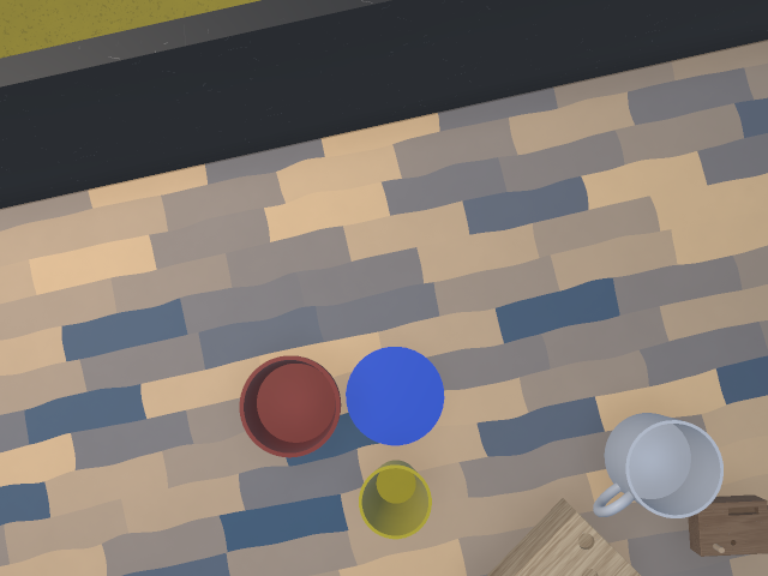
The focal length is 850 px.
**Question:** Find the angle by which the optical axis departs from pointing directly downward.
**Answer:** 4 deg

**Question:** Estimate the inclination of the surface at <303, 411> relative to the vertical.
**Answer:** 90 deg

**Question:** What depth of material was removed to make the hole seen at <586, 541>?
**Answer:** 0.8 cm

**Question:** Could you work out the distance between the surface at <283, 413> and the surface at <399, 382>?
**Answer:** 12.3 cm

